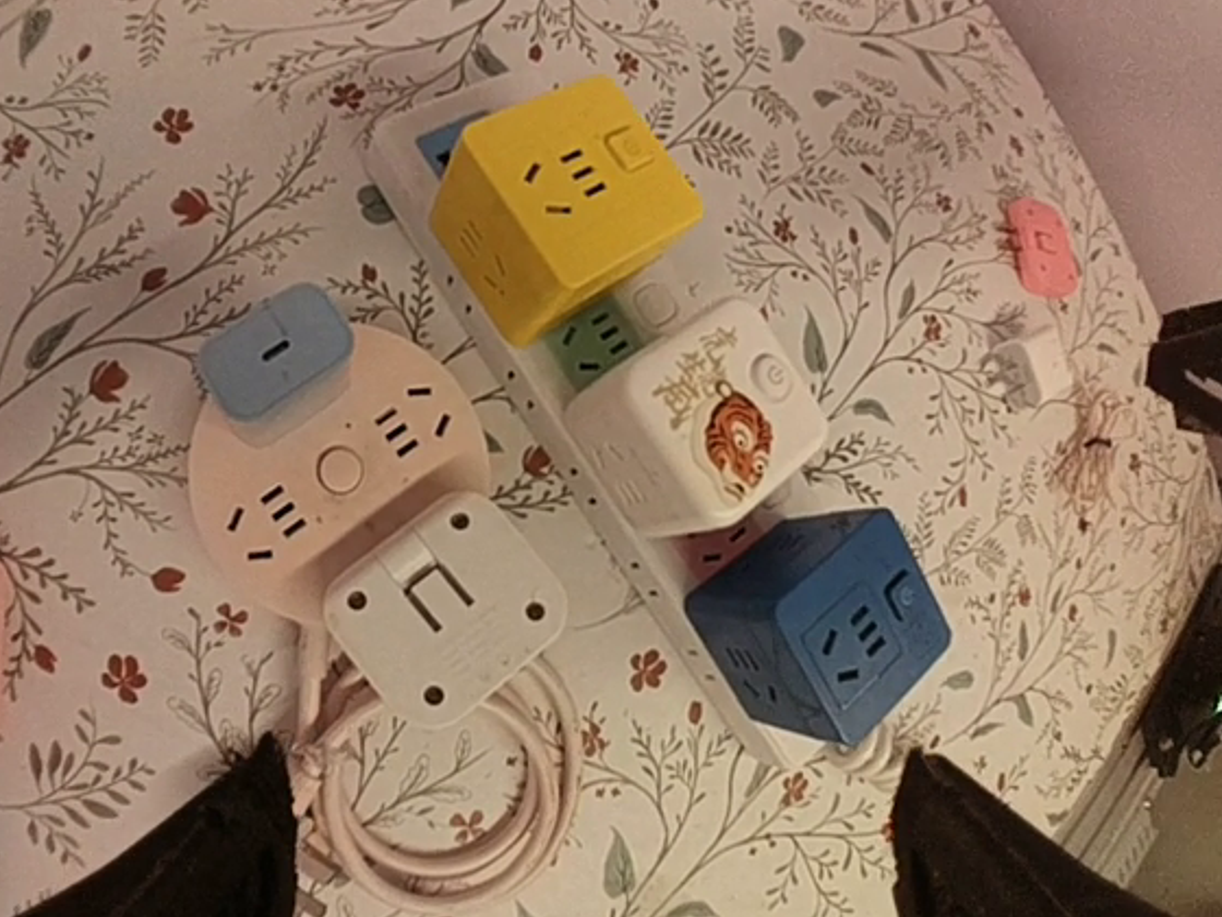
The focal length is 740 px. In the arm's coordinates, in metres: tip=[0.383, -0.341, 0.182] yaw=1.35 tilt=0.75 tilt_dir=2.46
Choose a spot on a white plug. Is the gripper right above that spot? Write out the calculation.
White plug: pixel (446, 612)
Where the gripper would land: (436, 689)
Error right in the picture ≈ 0.003 m
Error up in the picture ≈ 0.022 m
Picture right, in the arm's axes = (cos(yaw), sin(yaw)) = (cos(1.35), sin(1.35)) = (0.219, 0.976)
Picture up, in the arm's axes = (-sin(yaw), cos(yaw)) = (-0.976, 0.219)
Move = error right × picture right + error up × picture up = 0.003 × (0.219, 0.976) + 0.022 × (-0.976, 0.219) = (-0.021, 0.008) m
New position = tip + move = (0.383, -0.341) + (-0.021, 0.008) = (0.362, -0.333) m
Length of the move = √((-0.021)² + 0.008²) = 0.022 m
Lined up (within 0.02 m)? 0.022 ≥ 0.02, so no
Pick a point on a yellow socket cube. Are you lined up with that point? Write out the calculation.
Yellow socket cube: pixel (561, 195)
Where the gripper would land: (436, 689)
Error right in the picture ≈ 0.025 m
Error up in the picture ≈ 0.140 m
Picture right, in the arm's axes = (cos(yaw), sin(yaw)) = (cos(1.35), sin(1.35)) = (0.219, 0.976)
Picture up, in the arm's axes = (-sin(yaw), cos(yaw)) = (-0.976, 0.219)
Move = error right × picture right + error up × picture up = 0.025 × (0.219, 0.976) + 0.140 × (-0.976, 0.219) = (-0.131, 0.055) m
New position = tip + move = (0.383, -0.341) + (-0.131, 0.055) = (0.252, -0.286) m
Length of the move = √((-0.131)² + 0.055²) = 0.142 m
Lined up (within 0.02 m)? 0.142 ≥ 0.02, so no
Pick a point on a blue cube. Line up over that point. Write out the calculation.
Blue cube: pixel (823, 623)
Where the gripper would land: (436, 689)
Error right in the picture ≈ 0.110 m
Error up in the picture ≈ 0.017 m
Picture right, in the arm's axes = (cos(yaw), sin(yaw)) = (cos(1.35), sin(1.35)) = (0.219, 0.976)
Picture up, in the arm's axes = (-sin(yaw), cos(yaw)) = (-0.976, 0.219)
Move = error right × picture right + error up × picture up = 0.110 × (0.219, 0.976) + 0.017 × (-0.976, 0.219) = (0.007, 0.111) m
New position = tip + move = (0.383, -0.341) + (0.007, 0.111) = (0.390, -0.230) m
Length of the move = √(0.007² + 0.111²) = 0.111 m
Lined up to begin with (within 0.02 m)? 0.111 ≥ 0.02, so no
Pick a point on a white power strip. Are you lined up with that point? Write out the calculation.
White power strip: pixel (657, 304)
Where the gripper would land: (436, 689)
Error right in the picture ≈ 0.084 m
Error up in the picture ≈ 0.136 m
Picture right, in the arm's axes = (cos(yaw), sin(yaw)) = (cos(1.35), sin(1.35)) = (0.219, 0.976)
Picture up, in the arm's axes = (-sin(yaw), cos(yaw)) = (-0.976, 0.219)
Move = error right × picture right + error up × picture up = 0.084 × (0.219, 0.976) + 0.136 × (-0.976, 0.219) = (-0.114, 0.112) m
New position = tip + move = (0.383, -0.341) + (-0.114, 0.112) = (0.269, -0.229) m
Length of the move = √((-0.114)² + 0.112²) = 0.160 m
Lined up (within 0.02 m)? 0.160 ≥ 0.02, so no
